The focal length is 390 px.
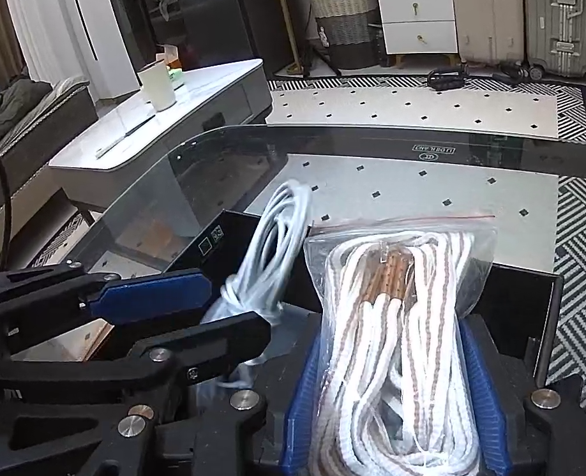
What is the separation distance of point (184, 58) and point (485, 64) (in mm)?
1800

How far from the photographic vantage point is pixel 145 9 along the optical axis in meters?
2.214

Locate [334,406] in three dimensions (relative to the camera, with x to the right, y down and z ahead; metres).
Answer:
(0.009, 0.043, 0.094)

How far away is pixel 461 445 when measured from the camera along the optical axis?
77 mm

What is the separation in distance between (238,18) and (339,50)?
1.923 ft

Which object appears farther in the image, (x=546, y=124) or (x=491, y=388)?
(x=546, y=124)

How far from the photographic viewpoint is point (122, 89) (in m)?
2.871

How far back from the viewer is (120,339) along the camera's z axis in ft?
0.563

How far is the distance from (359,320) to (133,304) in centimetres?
9.9

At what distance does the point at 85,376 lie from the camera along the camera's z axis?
0.313 ft

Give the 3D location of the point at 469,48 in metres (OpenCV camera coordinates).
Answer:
(0.714, -0.823, 1.412)

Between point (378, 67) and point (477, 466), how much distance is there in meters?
1.953

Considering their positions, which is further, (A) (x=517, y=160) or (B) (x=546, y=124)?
(B) (x=546, y=124)

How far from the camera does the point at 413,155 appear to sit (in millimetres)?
367

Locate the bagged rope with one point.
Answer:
(405, 349)

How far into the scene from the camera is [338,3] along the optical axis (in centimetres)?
161.3

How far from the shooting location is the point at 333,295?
0.124m

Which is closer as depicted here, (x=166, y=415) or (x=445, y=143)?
(x=166, y=415)
